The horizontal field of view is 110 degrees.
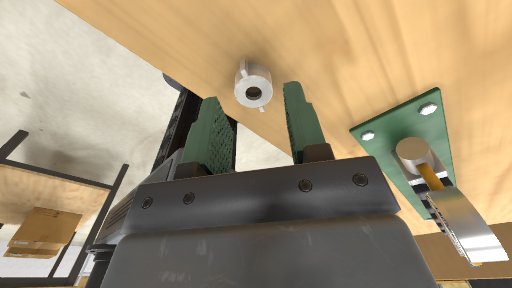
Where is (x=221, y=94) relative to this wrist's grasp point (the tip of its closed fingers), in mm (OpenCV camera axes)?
(-30, -21, 32)

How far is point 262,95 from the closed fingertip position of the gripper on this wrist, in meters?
0.02

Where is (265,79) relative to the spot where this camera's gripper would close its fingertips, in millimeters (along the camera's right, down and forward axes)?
(8, -23, 2)

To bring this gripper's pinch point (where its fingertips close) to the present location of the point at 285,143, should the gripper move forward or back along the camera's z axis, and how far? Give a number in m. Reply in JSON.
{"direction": "forward", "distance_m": 0.092}

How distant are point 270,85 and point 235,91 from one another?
0.03 meters

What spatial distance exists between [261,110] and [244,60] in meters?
0.04

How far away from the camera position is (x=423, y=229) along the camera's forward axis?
2.091ft

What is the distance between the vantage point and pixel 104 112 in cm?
127.0

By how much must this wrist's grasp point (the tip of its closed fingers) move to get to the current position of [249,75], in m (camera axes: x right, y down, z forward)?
(-0.004, -0.025, 0.000)

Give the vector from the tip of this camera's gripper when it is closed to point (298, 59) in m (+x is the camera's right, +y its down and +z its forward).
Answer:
(0.033, -0.041, 0.009)

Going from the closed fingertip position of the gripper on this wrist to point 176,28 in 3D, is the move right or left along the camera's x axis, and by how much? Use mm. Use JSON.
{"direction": "left", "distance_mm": 52}

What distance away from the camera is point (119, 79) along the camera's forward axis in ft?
3.52

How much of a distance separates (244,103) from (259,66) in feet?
0.10

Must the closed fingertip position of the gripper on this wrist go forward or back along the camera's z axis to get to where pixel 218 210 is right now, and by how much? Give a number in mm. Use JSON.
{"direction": "back", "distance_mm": 66}

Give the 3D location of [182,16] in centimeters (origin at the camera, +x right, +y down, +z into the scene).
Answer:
(-4.6, -8.0, 11.4)

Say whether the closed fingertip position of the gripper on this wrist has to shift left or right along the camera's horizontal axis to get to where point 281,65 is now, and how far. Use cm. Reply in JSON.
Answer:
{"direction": "right", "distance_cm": 2.1}

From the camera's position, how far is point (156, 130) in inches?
56.36

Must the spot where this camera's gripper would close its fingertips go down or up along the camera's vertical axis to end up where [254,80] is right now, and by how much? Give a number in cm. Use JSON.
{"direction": "up", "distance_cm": 2.3}

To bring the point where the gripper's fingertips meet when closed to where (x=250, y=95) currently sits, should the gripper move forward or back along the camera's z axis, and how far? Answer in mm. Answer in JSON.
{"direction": "forward", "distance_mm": 27}

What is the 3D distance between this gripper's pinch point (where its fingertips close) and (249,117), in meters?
0.06
